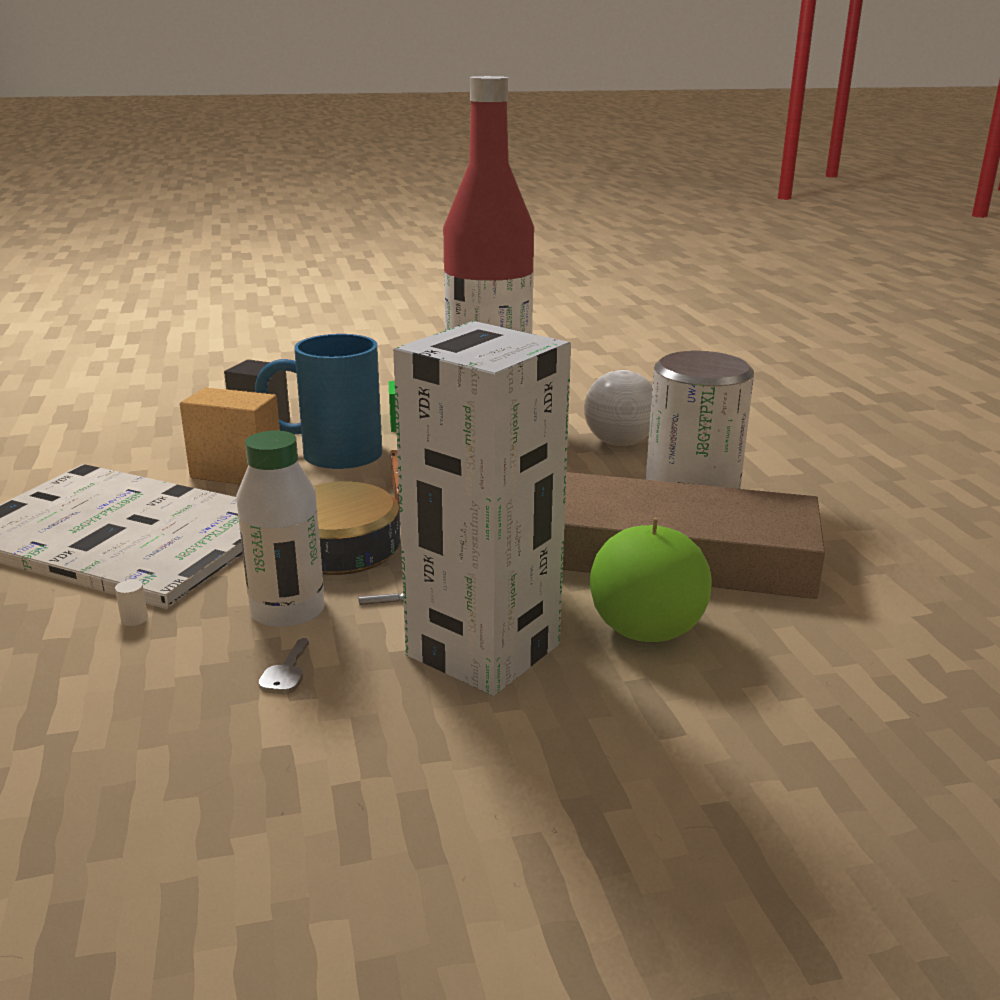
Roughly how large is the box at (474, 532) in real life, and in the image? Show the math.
True size ≈ 20.2 cm
Opposite edges: (469, 684), (483, 323)
Apparent size = √((483 - 469)² + (684 - 323)²) = 361 px
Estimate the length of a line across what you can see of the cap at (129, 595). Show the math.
True size ≈ 2.8 cm
Opposite edges: (127, 580), (135, 624)
Apparent size = √((135 - 127)² + (624 - 580)²) = 45 px
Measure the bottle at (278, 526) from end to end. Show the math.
True size ≈ 12.1 cm
Opposite edges: (270, 431), (287, 625)
Apparent size = √((287 - 270)² + (625 - 431)²) = 195 px
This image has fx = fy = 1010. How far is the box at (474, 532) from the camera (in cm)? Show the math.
Depth = focal length · true size / apparent size = 1010 · 20.2 / 361 = 56.5 cm
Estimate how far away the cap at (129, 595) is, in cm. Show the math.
Depth = focal length · true size / apparent size = 1010 · 2.8 / 45 = 62.8 cm
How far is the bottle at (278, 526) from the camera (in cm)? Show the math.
Depth = focal length · true size / apparent size = 1010 · 12.1 / 195 = 62.7 cm
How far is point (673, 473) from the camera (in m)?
0.767
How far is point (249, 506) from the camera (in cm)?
60.1
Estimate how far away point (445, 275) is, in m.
0.849
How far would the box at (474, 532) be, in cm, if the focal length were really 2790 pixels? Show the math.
Depth = focal length · true size / apparent size = 2790 · 20.2 / 361 = 156.1 cm
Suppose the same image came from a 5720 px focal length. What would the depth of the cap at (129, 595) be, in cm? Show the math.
Depth = focal length · true size / apparent size = 5720 · 2.8 / 45 = 355.9 cm
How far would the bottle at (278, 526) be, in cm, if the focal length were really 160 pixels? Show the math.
Depth = focal length · true size / apparent size = 160 · 12.1 / 195 = 9.9 cm
